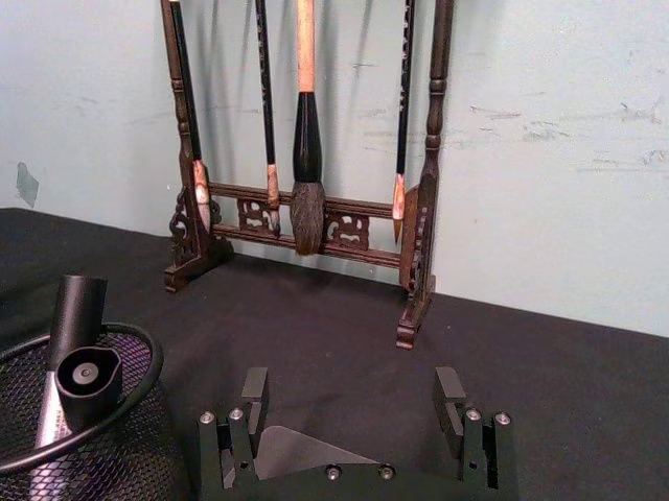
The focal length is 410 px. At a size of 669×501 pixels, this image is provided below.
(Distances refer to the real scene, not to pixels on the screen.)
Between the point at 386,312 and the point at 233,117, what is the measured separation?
0.886 ft

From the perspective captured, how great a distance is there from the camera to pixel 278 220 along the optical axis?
399 millimetres

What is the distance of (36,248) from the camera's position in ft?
1.803

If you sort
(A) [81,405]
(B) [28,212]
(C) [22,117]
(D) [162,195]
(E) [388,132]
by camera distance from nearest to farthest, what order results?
(A) [81,405] < (E) [388,132] < (D) [162,195] < (C) [22,117] < (B) [28,212]

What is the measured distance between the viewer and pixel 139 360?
0.665ft

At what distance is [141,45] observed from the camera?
1.571ft

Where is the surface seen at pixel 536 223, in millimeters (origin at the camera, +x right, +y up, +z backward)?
(179, 24, -358)

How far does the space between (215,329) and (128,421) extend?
21.0 cm

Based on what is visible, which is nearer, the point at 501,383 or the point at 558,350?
the point at 501,383

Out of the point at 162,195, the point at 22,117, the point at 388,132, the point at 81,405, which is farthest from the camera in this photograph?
the point at 22,117

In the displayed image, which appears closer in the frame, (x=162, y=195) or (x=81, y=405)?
(x=81, y=405)

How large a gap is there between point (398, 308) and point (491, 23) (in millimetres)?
254

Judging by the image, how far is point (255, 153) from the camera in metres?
0.461

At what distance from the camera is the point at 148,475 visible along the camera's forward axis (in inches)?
6.98

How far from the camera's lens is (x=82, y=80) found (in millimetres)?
545

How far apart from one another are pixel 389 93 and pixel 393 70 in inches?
0.77

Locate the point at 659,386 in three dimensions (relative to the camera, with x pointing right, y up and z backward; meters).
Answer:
(0.235, -0.098, -0.293)

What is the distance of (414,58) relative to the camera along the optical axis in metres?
0.350

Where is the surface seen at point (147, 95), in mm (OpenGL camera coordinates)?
(-226, 191, -502)

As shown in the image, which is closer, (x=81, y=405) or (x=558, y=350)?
(x=81, y=405)

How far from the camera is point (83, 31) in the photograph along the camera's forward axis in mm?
511

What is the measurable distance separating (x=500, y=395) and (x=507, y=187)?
17.5 centimetres

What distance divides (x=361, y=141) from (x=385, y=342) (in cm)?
19.3
